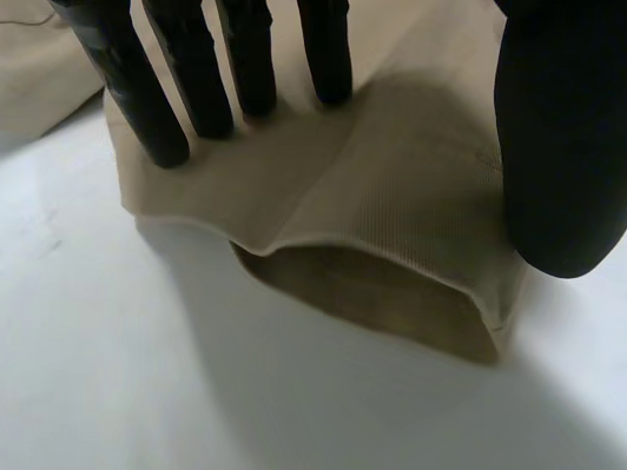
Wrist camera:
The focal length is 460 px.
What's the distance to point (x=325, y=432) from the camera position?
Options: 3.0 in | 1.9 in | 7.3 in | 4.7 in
4.7 in
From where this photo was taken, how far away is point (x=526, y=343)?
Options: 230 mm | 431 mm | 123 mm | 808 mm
123 mm
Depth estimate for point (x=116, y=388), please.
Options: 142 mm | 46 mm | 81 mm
142 mm
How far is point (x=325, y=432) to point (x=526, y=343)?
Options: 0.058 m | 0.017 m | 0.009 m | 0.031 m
0.058 m
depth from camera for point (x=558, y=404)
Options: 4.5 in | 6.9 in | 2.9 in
4.5 in
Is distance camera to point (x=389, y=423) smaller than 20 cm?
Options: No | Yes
Yes
